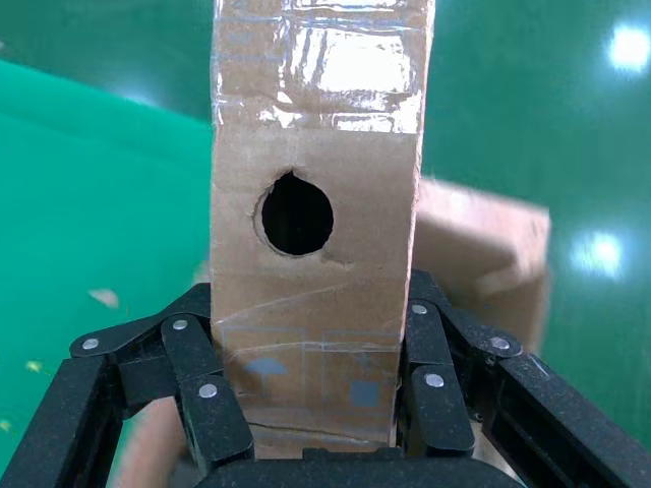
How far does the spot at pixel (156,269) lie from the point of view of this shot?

55.0cm

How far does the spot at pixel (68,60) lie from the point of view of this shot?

59.4cm

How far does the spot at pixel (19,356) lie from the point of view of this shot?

52.6cm

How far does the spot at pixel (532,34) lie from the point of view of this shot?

65.8cm

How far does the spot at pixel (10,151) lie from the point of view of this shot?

56.7cm

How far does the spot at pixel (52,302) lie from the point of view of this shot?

53.9cm

